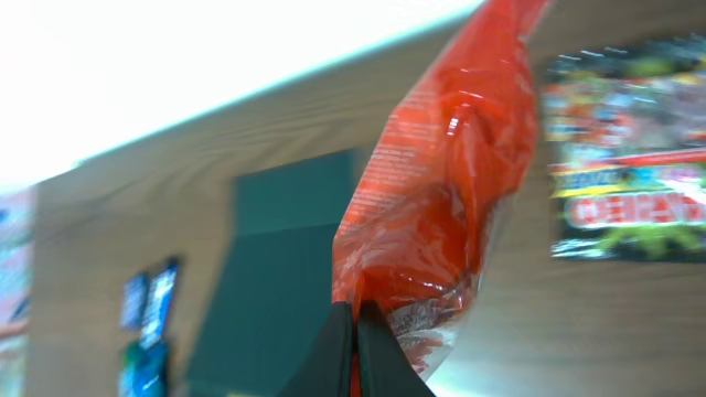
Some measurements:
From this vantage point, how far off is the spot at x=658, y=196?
Depth: 25 centimetres.
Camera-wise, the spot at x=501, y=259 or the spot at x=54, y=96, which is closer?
The spot at x=501, y=259, by the look of it.
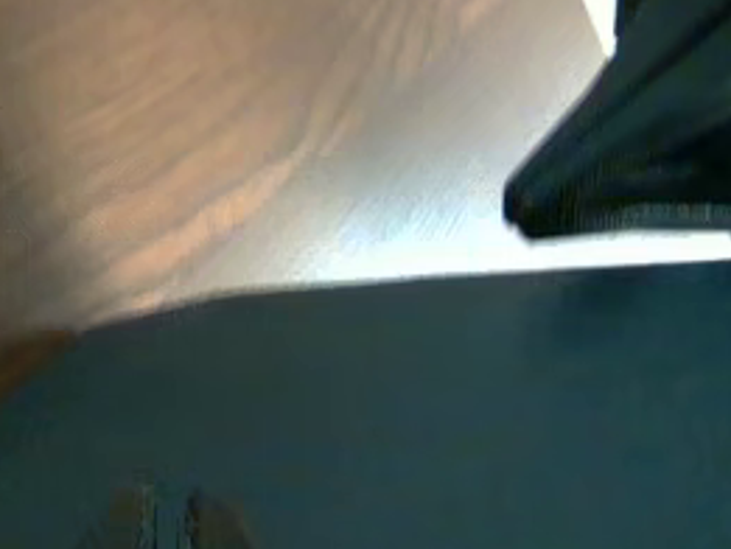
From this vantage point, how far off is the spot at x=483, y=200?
Depth: 68 centimetres.
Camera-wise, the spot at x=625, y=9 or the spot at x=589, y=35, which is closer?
The spot at x=625, y=9, by the look of it.
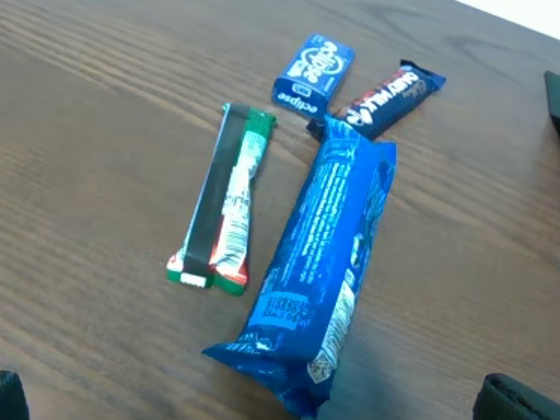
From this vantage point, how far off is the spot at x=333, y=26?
Depth: 45 centimetres.
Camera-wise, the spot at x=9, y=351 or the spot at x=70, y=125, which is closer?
The spot at x=9, y=351, by the look of it.
